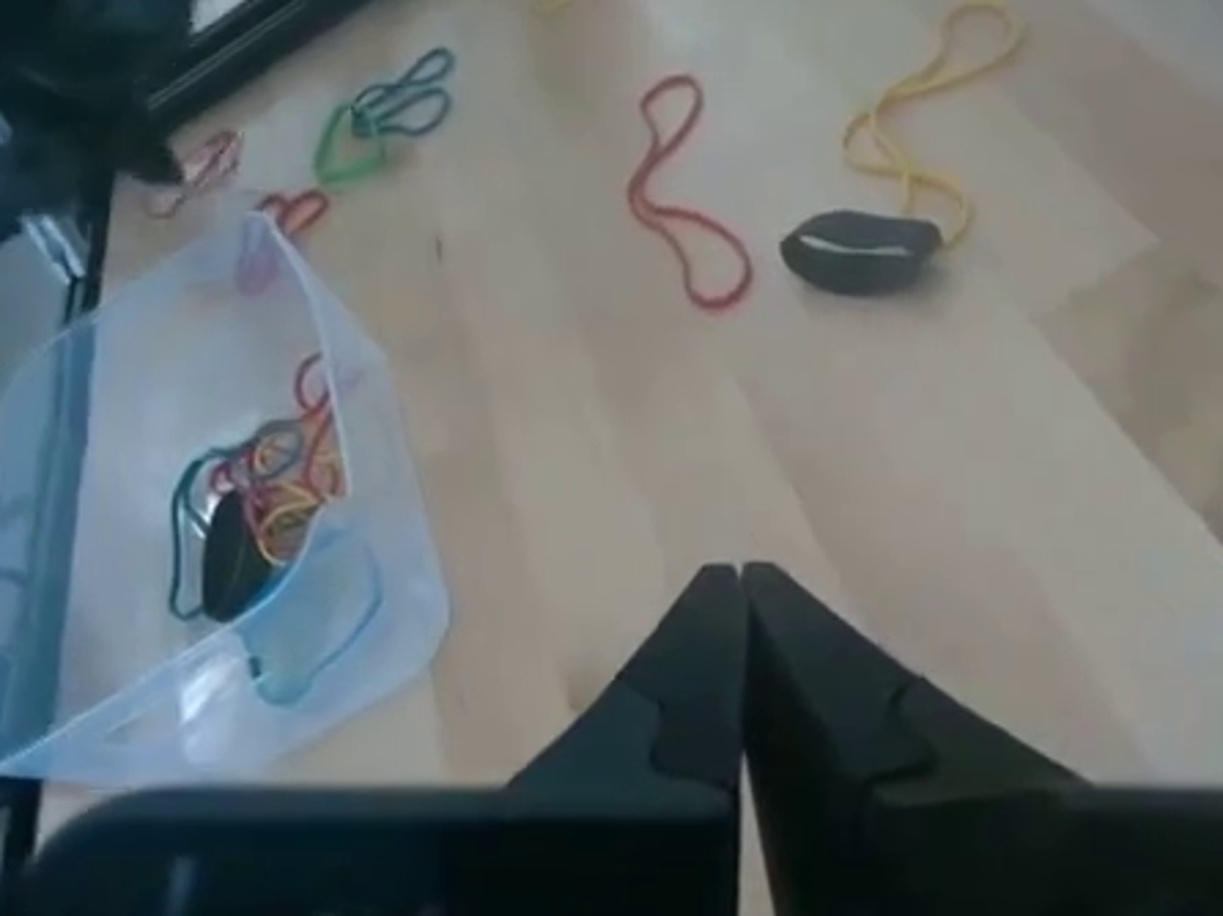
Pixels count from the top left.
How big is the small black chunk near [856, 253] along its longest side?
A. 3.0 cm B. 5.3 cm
B
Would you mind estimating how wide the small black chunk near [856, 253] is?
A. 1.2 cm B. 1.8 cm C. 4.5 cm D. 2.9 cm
D
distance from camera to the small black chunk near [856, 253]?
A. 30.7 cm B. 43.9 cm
A
